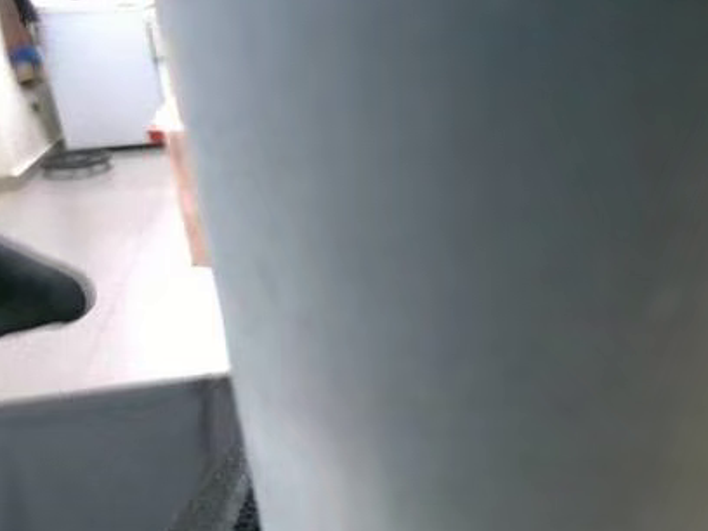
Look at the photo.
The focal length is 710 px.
Input: Which is closest to the camera between point (655,406) and point (56,295)?
A) point (56,295)
B) point (655,406)
Output: B
Input: how far away is point (627,87) from the camera in this shot
A) 0.038 meters
B) 0.098 meters
C) 0.061 meters
Output: A
Input: Point (337,488): less than 0.09 meters from camera?
A) Yes
B) No
Output: A
Input: How far away from the viewer does point (255,2) sit?
A) 0.088 meters
B) 0.044 meters
Output: B
